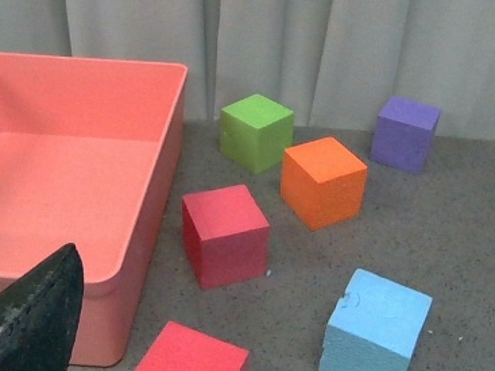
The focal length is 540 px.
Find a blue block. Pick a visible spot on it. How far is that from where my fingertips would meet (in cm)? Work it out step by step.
Where the fingertips would meet: at (308, 265), depth ≈ 10.2 cm
Blue block: at (376, 321), depth ≈ 36.7 cm
Forward = object depth − fingertip depth = 36.7 − 10.2 = 26.5 cm
Right of the fingertips ≈ 7.4 cm
Down from the fingertips ≈ 8.7 cm
Total distance = √(forward² + right² + down²) = √(26.5² + 7.4² + 8.7²) = 28.9 cm
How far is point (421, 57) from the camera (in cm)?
66.1
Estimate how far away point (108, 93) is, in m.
0.622
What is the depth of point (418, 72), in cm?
67.1
